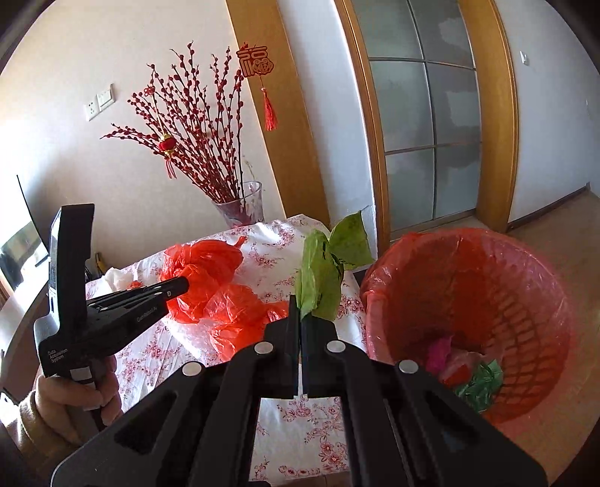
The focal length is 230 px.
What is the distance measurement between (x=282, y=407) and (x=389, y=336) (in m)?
0.12

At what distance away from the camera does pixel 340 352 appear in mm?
75

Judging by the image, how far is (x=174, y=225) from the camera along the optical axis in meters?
0.85

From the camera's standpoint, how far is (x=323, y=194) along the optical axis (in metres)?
0.84

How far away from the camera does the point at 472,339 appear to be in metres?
0.32

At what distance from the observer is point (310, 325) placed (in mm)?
96

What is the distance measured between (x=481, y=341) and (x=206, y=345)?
1.489 ft

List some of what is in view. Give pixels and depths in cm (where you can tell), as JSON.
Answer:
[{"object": "red basket", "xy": [525, 270]}, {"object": "green bag", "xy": [322, 273], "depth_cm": 12.0}]

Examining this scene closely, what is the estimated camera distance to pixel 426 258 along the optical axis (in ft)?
0.92

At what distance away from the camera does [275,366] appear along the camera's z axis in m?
0.07

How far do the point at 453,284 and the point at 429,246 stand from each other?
0.321 ft

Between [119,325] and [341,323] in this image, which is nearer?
[119,325]

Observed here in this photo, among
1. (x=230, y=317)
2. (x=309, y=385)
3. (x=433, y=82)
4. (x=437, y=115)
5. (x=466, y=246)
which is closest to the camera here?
(x=309, y=385)

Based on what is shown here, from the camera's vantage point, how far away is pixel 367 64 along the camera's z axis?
59.4cm

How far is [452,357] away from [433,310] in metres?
0.11

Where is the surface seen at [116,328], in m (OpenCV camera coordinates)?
(-0.115, 0.053, 0.105)

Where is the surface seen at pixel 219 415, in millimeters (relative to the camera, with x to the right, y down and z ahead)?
(-21, 46, 46)

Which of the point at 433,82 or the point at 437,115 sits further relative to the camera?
the point at 437,115
